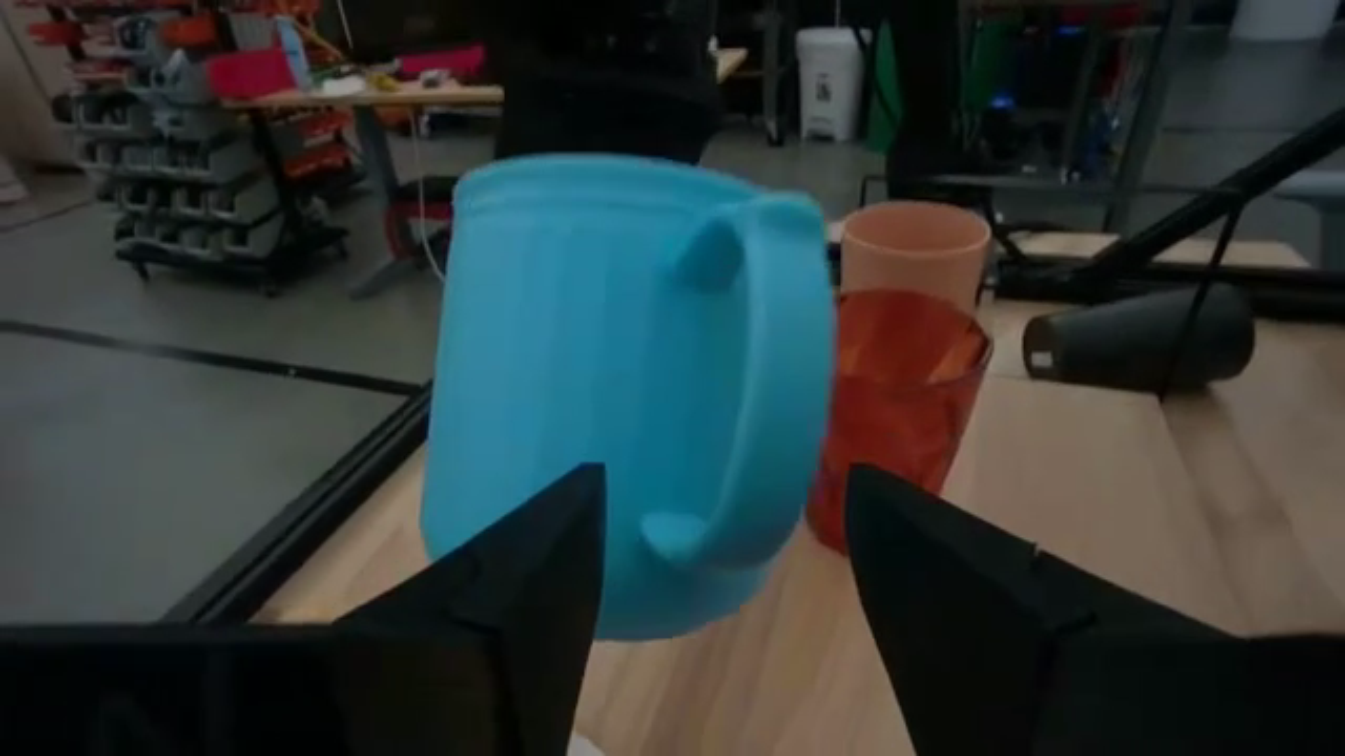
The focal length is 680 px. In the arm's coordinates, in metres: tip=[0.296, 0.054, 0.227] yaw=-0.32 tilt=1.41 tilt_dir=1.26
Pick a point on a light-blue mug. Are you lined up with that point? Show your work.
Light-blue mug: at (637, 337)
Where the gripper would land if lowered straight down: (739, 503)
Error right in the image ≈ -0.015 m
Error up in the image ≈ 0.020 m
Image right, in the arm's axes = (cos(yaw), sin(yaw)) = (cos(-0.32), sin(-0.32)) = (0.949, -0.315)
Image up, in the arm's axes = (-sin(yaw), cos(yaw)) = (0.315, 0.949)
Move = error right · image right + error up · image up = -0.015 · (0.949, -0.315) + 0.020 · (0.315, 0.949) = (-0.008, 0.024) m
New position = tip + move = (0.296, 0.054) + (-0.008, 0.024) = (0.288, 0.078) m
Distance to move = √((-0.008)² + 0.024²) = 0.025 m
Lined up (within 0.02 m)? 0.025 ≥ 0.02, so no
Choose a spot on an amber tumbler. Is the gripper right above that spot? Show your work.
Amber tumbler: at (913, 345)
Where the gripper would land if lowered straight down: (739, 503)
Error right in the image ≈ 0.103 m
Error up in the image ≈ 0.217 m
Image right, in the arm's axes = (cos(yaw), sin(yaw)) = (cos(-0.32), sin(-0.32)) = (0.949, -0.315)
Image up, in the arm's axes = (-sin(yaw), cos(yaw)) = (0.315, 0.949)
Move = error right · image right + error up · image up = 0.103 · (0.949, -0.315) + 0.217 · (0.315, 0.949) = (0.166, 0.173) m
New position = tip + move = (0.296, 0.054) + (0.166, 0.173) = (0.462, 0.227) m
Distance to move = √(0.166² + 0.173²) = 0.240 m
Lined up (within 0.02 m)? 0.240 ≥ 0.02, so no
